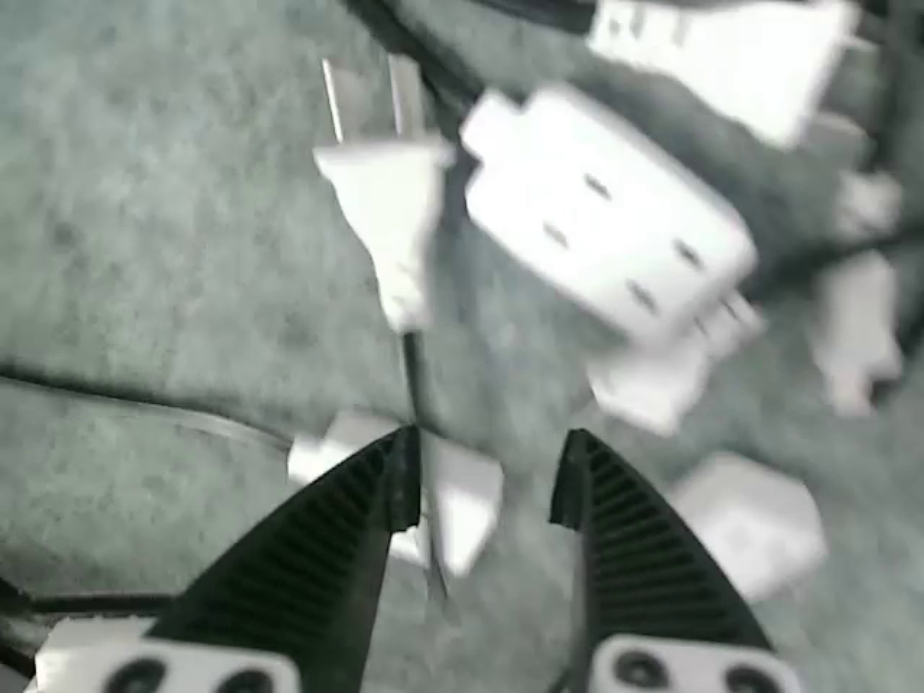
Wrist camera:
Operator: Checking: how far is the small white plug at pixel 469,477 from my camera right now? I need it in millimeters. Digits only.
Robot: 185
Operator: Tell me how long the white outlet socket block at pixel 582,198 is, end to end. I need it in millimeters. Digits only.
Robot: 64
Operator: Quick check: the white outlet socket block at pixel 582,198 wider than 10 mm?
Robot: yep
